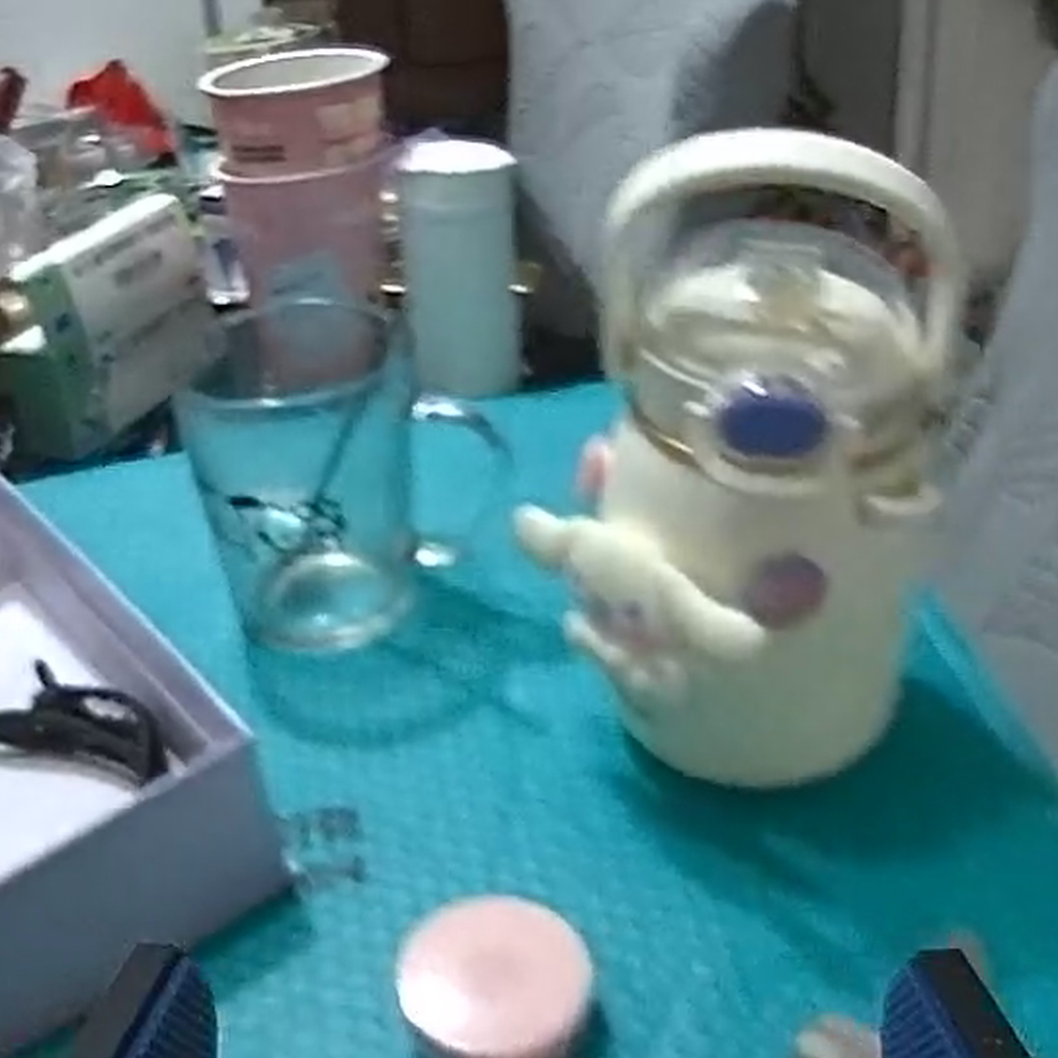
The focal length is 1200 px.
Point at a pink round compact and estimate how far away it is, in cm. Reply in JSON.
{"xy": [492, 990], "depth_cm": 29.8}
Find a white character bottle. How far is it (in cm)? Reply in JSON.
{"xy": [772, 483], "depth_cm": 29.2}
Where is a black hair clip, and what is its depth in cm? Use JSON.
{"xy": [79, 717], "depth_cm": 39.1}
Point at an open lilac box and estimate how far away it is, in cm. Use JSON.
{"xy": [225, 814], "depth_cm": 32.7}
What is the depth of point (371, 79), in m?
0.508
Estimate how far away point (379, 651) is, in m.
0.443
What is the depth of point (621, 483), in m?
0.337
